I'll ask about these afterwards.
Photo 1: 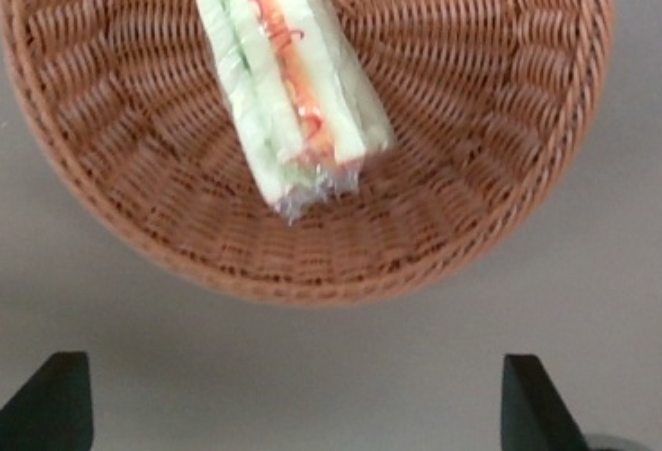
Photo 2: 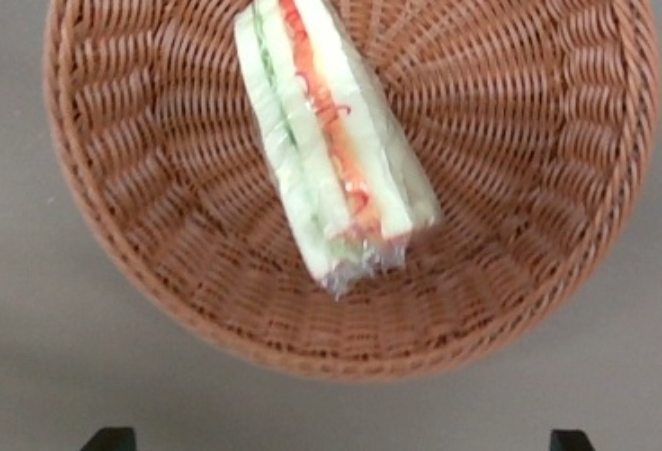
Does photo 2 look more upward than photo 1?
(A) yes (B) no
A
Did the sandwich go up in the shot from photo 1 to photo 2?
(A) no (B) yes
A
